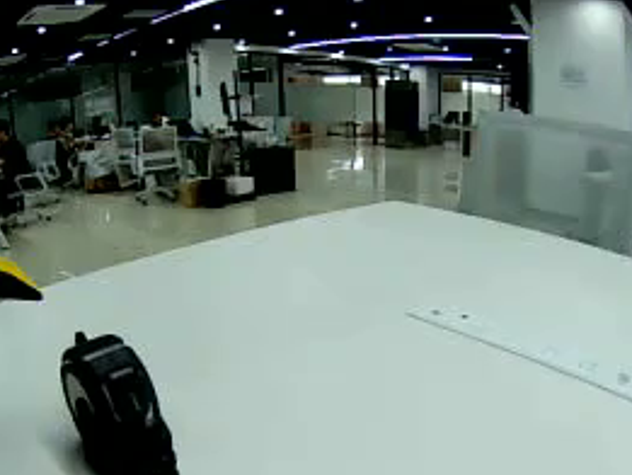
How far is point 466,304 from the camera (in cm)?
62.0

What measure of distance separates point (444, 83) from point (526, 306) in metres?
6.260

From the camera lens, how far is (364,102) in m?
6.294

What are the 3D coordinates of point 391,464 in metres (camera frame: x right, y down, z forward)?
(0.056, 0.153, 0.327)

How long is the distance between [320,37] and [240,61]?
3.454 ft

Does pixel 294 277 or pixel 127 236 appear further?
pixel 127 236

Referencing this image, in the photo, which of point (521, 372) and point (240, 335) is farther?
point (240, 335)

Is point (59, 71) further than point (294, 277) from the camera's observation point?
Yes

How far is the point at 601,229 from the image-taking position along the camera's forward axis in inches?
41.37

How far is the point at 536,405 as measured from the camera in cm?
40.1

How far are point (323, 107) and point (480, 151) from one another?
5221 millimetres

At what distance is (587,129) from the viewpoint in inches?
43.28

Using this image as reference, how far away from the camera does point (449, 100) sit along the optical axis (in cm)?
636.1

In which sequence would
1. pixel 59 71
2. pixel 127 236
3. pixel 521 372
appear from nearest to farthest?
1. pixel 521 372
2. pixel 127 236
3. pixel 59 71

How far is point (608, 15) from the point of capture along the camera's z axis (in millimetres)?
4908

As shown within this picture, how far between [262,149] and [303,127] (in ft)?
3.451

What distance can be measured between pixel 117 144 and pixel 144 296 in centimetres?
536.1

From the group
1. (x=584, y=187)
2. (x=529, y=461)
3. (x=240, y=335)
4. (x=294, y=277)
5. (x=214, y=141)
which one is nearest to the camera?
(x=529, y=461)

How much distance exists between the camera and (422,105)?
624.8 cm

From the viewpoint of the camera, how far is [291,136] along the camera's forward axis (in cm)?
594.5

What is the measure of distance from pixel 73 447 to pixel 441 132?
644.3 centimetres

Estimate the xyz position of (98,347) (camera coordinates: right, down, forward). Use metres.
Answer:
(-0.143, 0.069, 0.310)

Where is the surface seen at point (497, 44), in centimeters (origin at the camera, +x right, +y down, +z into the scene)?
(239.0, -260.8, 611.9)
